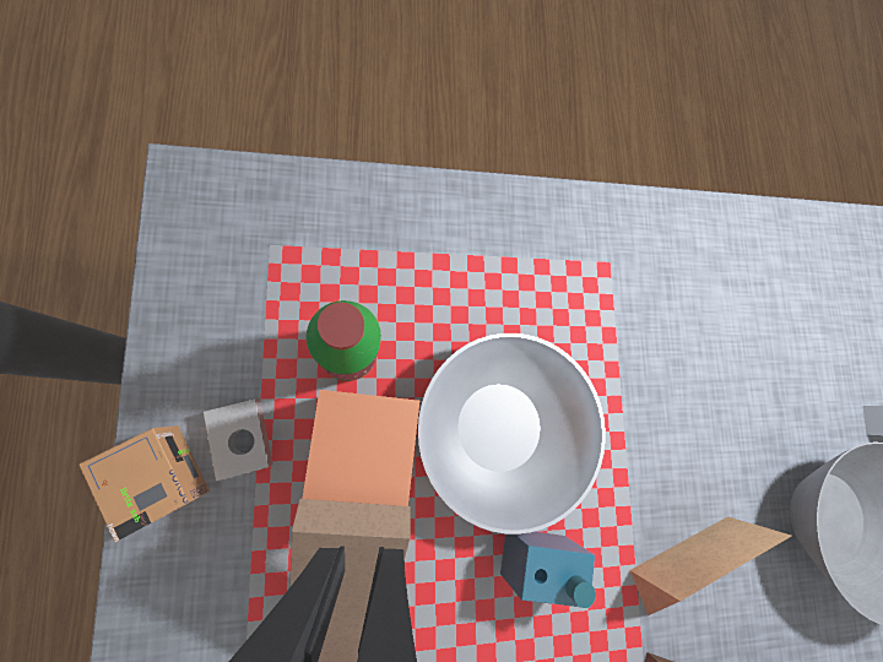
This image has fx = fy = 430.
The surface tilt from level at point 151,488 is 0°.
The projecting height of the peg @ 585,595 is 1.5 centimeters.
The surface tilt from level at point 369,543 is 40°.
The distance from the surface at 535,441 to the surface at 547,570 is 11.8 centimeters.
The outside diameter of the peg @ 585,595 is 2.0 centimeters.
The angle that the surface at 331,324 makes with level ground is 0°.
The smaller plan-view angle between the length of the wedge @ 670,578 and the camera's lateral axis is 21°.
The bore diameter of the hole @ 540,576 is 1.2 centimeters.
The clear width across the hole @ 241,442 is 2.2 centimeters.
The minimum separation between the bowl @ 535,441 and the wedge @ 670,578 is 11.0 centimeters.
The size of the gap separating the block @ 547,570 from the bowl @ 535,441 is 0.8 centimeters.
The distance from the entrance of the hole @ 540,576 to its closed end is 1.0 centimeters.
